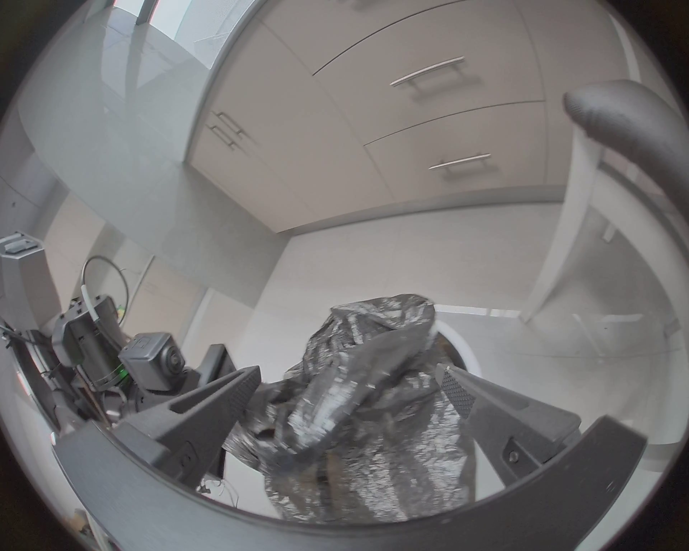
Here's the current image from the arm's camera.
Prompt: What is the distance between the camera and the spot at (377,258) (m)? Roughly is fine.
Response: 0.66 m

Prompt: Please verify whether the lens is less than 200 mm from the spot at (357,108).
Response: No

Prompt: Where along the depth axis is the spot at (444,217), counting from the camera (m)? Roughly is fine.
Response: 0.58 m

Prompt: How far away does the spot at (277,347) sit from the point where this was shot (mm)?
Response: 753 mm

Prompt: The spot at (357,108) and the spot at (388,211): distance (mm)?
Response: 408 mm

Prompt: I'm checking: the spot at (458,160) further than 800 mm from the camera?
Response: No

